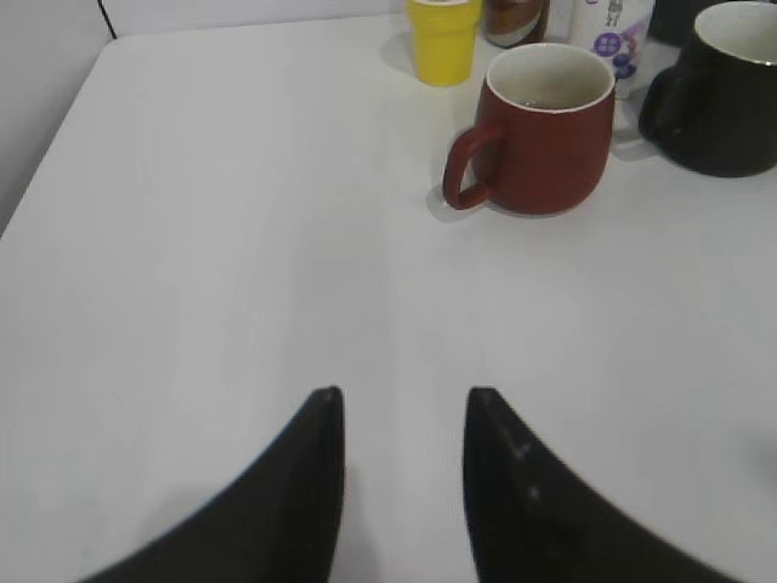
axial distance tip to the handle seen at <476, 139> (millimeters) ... 265
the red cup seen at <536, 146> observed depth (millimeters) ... 361
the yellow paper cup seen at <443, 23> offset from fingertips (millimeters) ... right: 37, then up: 88, then forward: 405
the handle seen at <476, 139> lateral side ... right
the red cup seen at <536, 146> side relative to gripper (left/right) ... right
